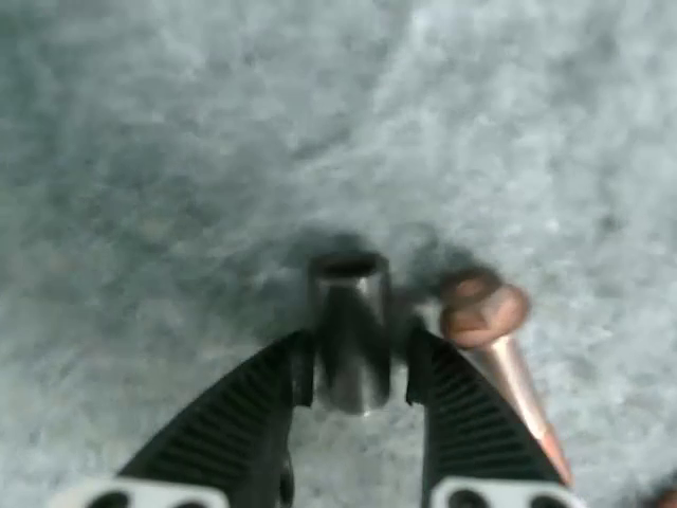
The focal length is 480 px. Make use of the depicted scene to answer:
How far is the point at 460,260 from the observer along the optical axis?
12.0 centimetres

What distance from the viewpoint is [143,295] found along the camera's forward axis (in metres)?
0.118

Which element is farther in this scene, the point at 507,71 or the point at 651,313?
the point at 651,313

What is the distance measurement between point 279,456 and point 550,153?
0.090 m

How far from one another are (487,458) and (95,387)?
0.102 meters

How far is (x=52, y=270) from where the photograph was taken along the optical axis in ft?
0.374

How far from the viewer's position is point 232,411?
0.093 meters

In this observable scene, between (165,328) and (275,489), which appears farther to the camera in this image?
(165,328)

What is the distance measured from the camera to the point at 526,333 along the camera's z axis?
0.425 ft

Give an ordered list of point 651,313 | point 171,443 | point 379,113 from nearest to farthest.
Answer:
point 171,443 → point 379,113 → point 651,313

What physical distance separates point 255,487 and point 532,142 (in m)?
0.091

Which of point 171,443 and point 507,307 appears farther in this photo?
point 507,307

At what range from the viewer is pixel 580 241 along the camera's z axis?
11.9 centimetres

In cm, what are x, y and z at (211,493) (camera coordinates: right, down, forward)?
(-2.1, 3.6, 7.3)

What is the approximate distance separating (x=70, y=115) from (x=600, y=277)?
0.427 feet

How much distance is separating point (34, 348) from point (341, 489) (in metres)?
0.096

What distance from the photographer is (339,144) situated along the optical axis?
0.350ft

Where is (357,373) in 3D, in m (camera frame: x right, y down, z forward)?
(0.001, 0.029, 0.115)

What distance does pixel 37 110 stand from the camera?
3.90 inches

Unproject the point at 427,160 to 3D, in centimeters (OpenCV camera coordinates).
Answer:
(1.8, -2.2, 10.9)

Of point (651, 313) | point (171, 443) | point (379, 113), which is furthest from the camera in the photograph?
point (651, 313)

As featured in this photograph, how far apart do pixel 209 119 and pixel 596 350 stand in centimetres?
11.7

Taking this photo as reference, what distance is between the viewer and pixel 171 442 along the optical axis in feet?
0.273
